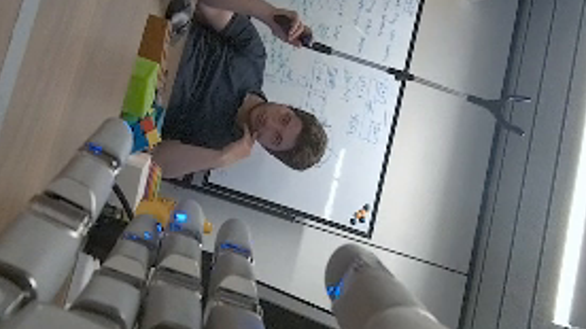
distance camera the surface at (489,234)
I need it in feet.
The depth at the surface at (489,234) is 7.7 ft.

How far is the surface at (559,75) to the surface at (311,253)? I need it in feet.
distance from the surface at (559,75) to the surface at (311,253) is roughly 4.3 ft

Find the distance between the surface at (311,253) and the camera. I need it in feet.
Judging by eye, the surface at (311,253) is 7.4 ft from the camera.

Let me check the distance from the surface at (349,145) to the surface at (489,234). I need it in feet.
The Euclidean distance from the surface at (349,145) to the surface at (489,234) measures 2.8 ft.

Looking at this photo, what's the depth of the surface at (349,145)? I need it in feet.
The z-distance from the camera to the surface at (349,145) is 7.0 ft.

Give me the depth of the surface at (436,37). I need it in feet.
The depth at the surface at (436,37) is 8.2 ft.

